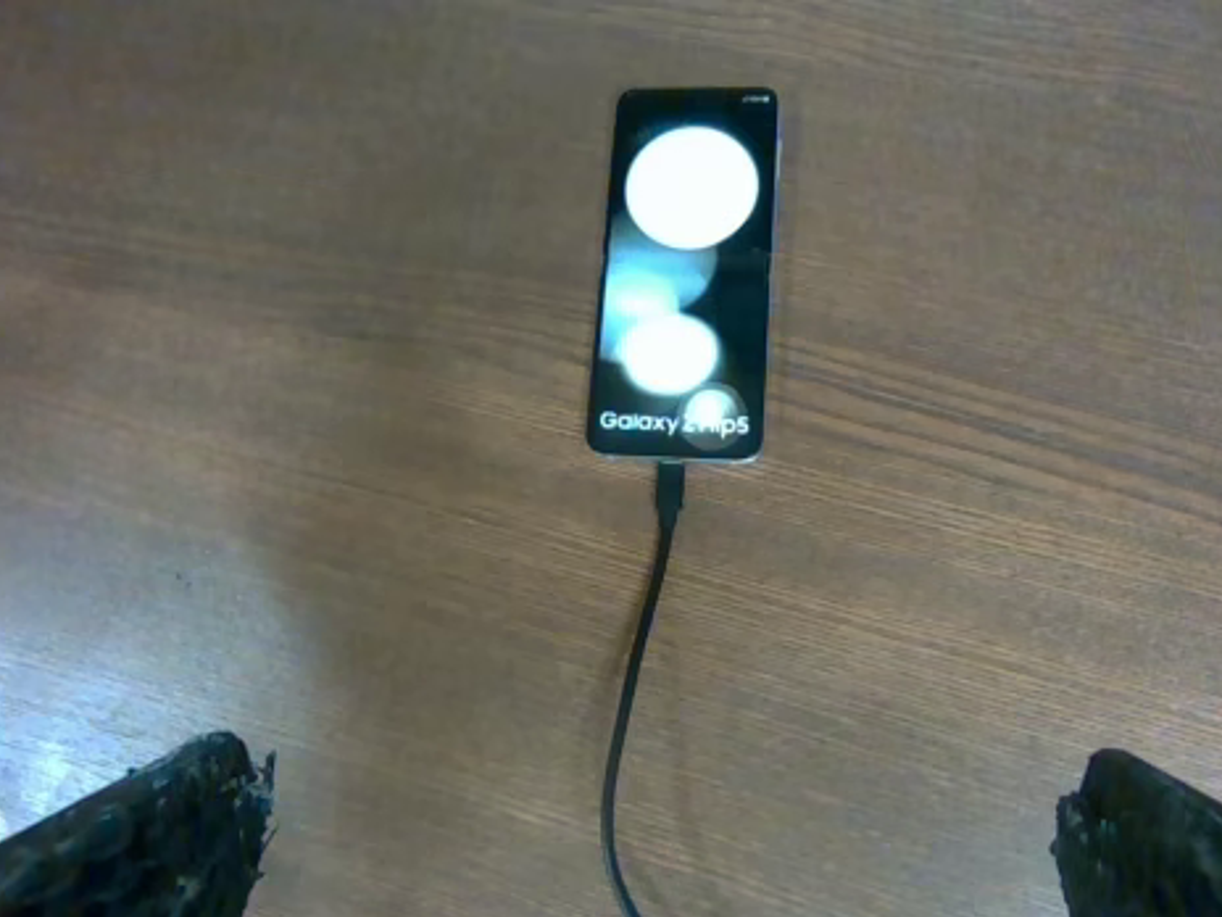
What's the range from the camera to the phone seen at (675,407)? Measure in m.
Depth: 0.343 metres.
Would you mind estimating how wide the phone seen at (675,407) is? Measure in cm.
7.0 centimetres, roughly.
